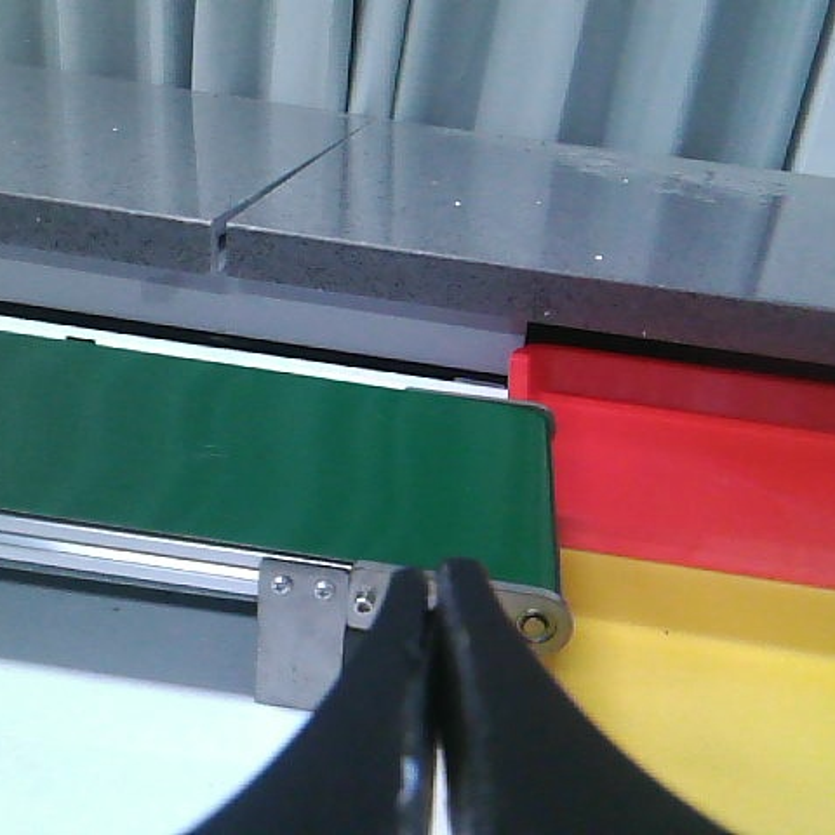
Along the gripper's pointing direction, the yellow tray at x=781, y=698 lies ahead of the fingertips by 20.2 centimeters.
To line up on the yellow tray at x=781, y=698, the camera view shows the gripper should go down.
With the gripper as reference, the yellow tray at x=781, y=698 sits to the right.
